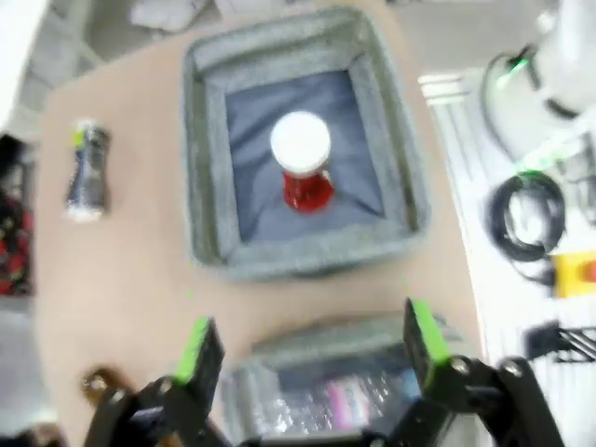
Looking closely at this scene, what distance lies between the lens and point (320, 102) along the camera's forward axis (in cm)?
38.8

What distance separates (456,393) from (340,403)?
0.934 ft

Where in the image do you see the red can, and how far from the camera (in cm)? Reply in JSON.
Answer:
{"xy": [304, 169], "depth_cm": 25.5}

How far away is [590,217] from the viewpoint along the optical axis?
1.474 ft

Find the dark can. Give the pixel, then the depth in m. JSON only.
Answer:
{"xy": [87, 172], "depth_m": 0.367}

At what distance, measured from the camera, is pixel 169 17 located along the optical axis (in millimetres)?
1406

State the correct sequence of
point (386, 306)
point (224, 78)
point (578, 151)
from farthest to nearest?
point (578, 151) > point (224, 78) > point (386, 306)

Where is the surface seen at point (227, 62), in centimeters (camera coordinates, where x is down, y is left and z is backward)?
(-20.5, 8.8, -37.6)

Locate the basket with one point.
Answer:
[307, 256]

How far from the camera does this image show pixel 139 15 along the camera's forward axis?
1.443 meters

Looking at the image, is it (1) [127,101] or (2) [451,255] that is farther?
(1) [127,101]

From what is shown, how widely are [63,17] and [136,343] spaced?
1.521m

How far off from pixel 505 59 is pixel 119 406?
73.6cm

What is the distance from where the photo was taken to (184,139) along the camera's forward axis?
0.323 m

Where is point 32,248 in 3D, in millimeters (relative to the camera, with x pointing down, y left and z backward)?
(50, 683, -669)

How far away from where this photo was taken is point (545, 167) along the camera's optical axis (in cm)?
46.5

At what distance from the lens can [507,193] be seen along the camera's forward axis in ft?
1.521

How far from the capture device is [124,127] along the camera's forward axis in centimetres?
42.4

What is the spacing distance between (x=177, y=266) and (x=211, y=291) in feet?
0.174

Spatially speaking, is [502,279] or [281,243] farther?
[502,279]
